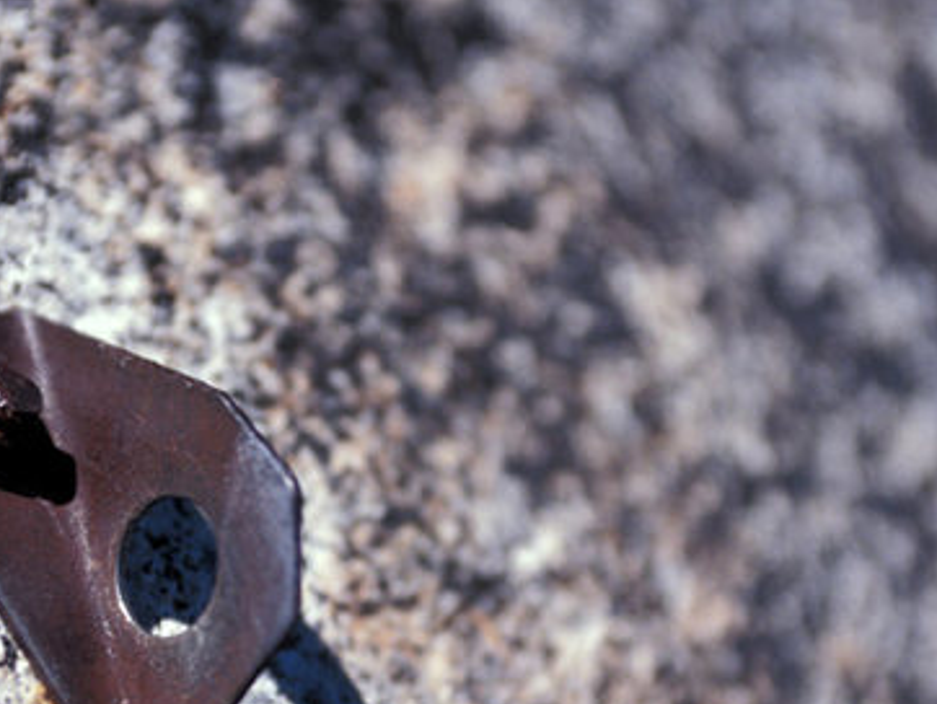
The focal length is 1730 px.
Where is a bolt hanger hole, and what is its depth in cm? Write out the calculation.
Pixel: (166, 565)
Edge pixels: (161, 635), (174, 498)
Size in the image = √((174 − 161)² + (635 − 498)²) = 138 px
Real size ≈ 1.7 cm
Depth = focal length × real size / size in the image = 1730 × 1.7 / 138 = 21.3 cm
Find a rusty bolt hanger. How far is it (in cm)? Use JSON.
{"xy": [71, 513], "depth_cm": 19.8}
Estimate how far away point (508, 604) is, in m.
0.245
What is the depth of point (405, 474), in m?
0.243
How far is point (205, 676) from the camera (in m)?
0.184
